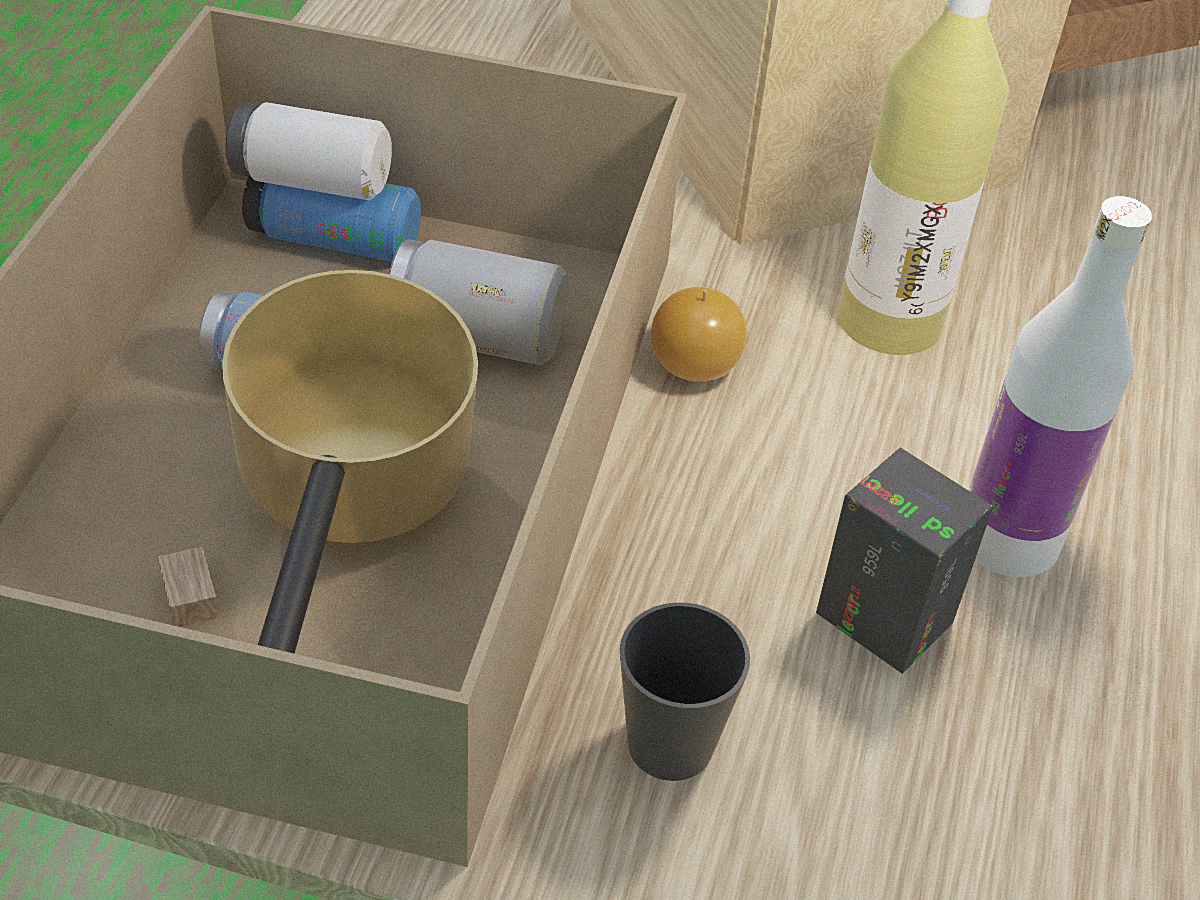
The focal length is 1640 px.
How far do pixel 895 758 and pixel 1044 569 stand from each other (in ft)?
0.683

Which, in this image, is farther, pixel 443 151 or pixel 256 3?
pixel 256 3

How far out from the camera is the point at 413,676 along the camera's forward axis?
1088mm

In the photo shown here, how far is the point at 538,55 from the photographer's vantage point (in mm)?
1618

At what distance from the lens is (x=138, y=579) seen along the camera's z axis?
3.712 feet

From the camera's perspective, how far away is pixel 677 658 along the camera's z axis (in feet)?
3.451

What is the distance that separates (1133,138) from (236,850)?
1.083 meters

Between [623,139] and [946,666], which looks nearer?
[946,666]

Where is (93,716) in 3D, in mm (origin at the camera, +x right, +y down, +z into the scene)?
(-301, 158, 975)

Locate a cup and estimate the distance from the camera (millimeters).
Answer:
(683, 672), 1059 millimeters

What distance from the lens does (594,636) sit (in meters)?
1.124

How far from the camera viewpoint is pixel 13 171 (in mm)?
2887

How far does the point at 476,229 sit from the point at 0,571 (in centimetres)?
50.2

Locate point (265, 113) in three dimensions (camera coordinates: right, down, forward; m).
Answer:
(-0.266, -0.267, 1.305)

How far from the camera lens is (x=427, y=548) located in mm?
1166

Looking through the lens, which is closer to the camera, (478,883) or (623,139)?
(478,883)

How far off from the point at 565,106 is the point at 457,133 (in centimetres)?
10.1

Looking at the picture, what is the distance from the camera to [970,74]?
45.94 inches
